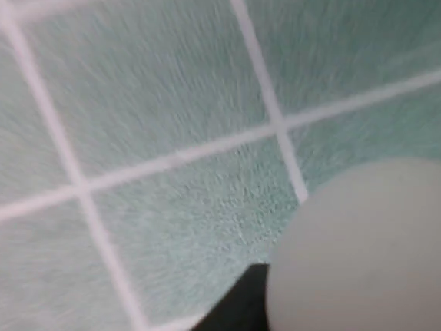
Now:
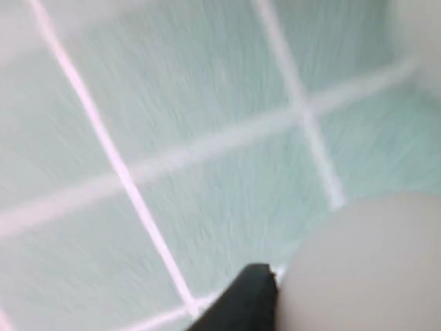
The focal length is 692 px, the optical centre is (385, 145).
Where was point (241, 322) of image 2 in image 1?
on the gripper
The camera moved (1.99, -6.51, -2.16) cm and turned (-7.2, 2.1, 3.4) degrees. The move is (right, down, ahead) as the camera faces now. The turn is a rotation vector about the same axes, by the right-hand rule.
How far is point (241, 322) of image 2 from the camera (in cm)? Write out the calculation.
In image 1: it moves with the camera, so can't triangulate
Estimated depth ≈ 9.4 cm
